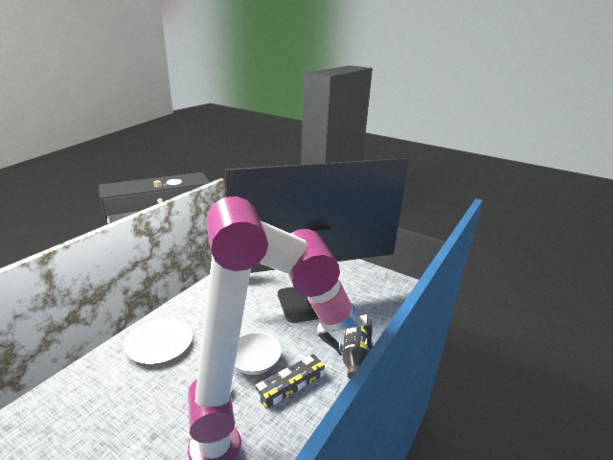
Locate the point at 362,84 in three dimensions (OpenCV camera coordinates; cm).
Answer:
(38.4, -99.5, 278.5)

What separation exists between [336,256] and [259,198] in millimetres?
320

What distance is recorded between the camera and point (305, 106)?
101.06 inches

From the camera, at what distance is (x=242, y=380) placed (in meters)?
1.03

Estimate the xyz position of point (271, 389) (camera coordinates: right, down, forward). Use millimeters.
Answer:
(-82, 376, 958)

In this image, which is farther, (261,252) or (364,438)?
(364,438)

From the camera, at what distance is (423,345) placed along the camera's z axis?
41.42 inches

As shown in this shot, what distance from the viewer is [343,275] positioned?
4.775 feet

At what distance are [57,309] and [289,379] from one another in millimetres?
841

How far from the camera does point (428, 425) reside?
1.62 meters

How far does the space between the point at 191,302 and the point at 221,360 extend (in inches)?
24.99

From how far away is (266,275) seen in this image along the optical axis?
1.44 meters

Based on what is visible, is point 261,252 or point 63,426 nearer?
point 261,252

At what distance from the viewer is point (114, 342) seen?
1.13 meters

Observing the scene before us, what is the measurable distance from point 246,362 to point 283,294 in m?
0.30

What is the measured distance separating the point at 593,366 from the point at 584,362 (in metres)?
0.04

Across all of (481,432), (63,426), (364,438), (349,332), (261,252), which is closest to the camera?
(261,252)

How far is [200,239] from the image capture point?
180.1cm

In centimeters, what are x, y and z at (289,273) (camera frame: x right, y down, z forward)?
(-2.8, 7.2, 66.8)

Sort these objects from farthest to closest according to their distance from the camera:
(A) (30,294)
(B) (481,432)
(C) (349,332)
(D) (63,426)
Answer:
(B) (481,432) > (A) (30,294) > (D) (63,426) > (C) (349,332)

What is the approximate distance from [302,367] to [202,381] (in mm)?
352

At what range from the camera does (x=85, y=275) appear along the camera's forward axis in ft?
4.49
